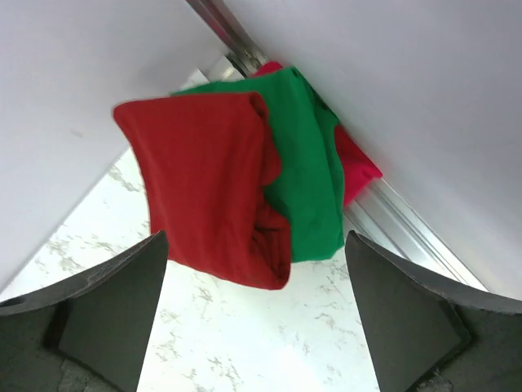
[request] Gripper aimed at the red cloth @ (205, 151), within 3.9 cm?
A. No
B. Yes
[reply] A
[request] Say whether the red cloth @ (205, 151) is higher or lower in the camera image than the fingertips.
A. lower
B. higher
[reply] B
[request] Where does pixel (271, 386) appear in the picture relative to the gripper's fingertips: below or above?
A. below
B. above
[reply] A
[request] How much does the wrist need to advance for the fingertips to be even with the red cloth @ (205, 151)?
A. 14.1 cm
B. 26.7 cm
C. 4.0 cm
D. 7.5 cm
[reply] A
